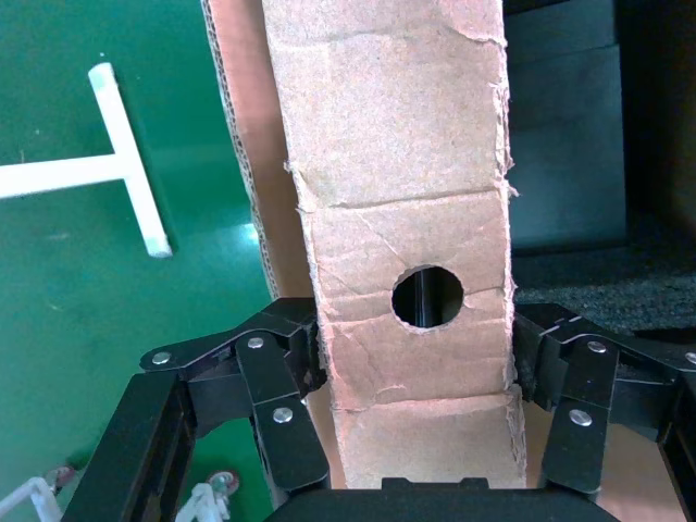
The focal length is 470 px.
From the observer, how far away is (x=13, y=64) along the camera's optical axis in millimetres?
1342

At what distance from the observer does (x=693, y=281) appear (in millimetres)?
329

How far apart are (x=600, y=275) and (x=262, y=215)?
276mm

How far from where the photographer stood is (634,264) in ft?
1.215

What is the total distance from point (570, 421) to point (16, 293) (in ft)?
6.352

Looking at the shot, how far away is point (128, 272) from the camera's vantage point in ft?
4.803

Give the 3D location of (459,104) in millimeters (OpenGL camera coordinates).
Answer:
(27, 37, -112)

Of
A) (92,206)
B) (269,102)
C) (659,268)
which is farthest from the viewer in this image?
(92,206)

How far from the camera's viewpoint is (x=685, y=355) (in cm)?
10.8

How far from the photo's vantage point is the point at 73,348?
1.664 m

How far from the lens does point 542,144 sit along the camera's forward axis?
424mm

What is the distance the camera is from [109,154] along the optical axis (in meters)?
1.329

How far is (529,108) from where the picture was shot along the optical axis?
41.6 cm

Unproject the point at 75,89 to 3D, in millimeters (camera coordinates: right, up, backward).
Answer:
(-734, 463, -1312)

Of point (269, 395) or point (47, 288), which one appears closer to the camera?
point (269, 395)

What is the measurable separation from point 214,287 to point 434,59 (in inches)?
53.64

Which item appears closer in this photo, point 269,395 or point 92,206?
point 269,395

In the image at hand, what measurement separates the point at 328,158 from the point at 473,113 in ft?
0.119

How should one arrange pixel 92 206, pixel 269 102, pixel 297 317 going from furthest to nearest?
pixel 92 206, pixel 269 102, pixel 297 317

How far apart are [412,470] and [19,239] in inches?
69.32

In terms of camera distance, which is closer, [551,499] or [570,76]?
[551,499]

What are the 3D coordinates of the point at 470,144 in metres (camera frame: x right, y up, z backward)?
(0.030, 0.028, -0.113)

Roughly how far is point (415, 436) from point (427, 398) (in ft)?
0.040
